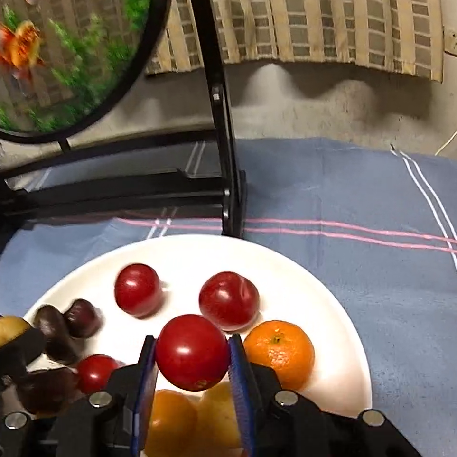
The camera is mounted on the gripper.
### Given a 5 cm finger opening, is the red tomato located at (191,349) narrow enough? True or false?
True.

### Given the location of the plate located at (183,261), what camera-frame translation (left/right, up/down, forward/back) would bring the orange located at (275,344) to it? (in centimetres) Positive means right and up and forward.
[-5.3, 4.8, 9.0]

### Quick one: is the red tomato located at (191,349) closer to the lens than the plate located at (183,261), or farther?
closer

